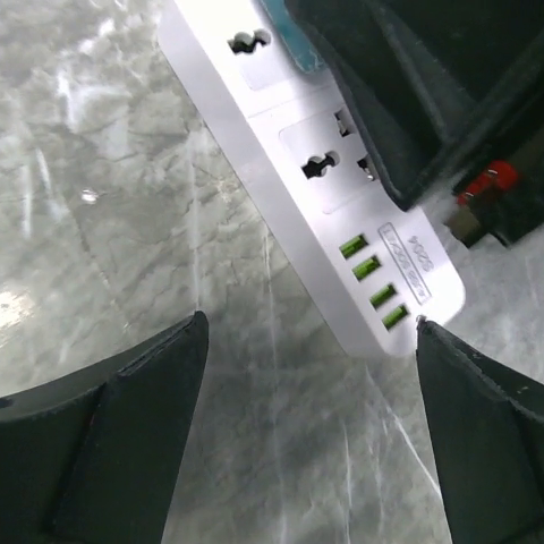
(1) Find the left/right offset of the strip at (x=320, y=193) relative to the tips of the gripper. Use inches. Positive means left.
Solution: -0.1
(2) Determine the axial distance between the fingertips and the strip at (x=320, y=193). Use inches.
Solution: 1.7
